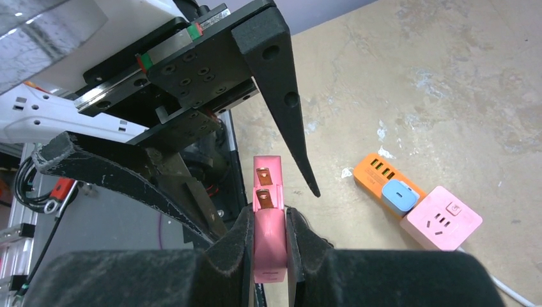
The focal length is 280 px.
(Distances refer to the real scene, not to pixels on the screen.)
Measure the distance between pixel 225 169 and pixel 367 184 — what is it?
9.86 inches

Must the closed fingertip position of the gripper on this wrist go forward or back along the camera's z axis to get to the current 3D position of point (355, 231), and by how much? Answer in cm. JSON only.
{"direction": "forward", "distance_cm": 28.0}

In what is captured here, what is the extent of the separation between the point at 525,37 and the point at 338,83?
0.308 m

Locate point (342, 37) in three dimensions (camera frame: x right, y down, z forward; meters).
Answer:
(0.136, -0.245, 0.565)

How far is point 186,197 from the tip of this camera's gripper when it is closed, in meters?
0.063

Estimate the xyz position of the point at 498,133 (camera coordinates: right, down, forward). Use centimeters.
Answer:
(33.6, -3.5, 41.5)

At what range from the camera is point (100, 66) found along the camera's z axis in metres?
0.114

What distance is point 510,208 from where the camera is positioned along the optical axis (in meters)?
0.379

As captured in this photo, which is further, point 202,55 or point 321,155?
point 321,155

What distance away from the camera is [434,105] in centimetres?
46.0

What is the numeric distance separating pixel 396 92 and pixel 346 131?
112mm

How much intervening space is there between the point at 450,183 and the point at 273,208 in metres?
0.389

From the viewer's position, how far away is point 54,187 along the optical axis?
647mm

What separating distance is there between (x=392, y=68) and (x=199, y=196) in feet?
1.485

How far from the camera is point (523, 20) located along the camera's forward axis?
46.6cm

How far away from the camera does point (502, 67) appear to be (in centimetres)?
44.9

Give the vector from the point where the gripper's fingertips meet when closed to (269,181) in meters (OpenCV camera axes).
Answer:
(-0.002, -0.013, 0.001)

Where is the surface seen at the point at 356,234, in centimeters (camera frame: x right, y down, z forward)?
(12.4, 11.8, 42.5)

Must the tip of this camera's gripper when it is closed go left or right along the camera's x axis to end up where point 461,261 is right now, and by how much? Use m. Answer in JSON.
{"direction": "right", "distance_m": 0.025}

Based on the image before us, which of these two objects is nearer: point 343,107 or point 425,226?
point 425,226

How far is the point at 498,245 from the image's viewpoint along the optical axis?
368mm

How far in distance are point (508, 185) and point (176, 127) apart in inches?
17.76

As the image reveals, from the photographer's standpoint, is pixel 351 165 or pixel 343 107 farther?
pixel 343 107

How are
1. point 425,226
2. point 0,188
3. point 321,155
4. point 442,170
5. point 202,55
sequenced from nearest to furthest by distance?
point 202,55, point 425,226, point 442,170, point 321,155, point 0,188

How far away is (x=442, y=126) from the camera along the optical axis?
44.3 centimetres

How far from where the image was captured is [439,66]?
18.93 inches

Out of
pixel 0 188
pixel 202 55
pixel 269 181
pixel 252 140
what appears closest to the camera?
pixel 202 55
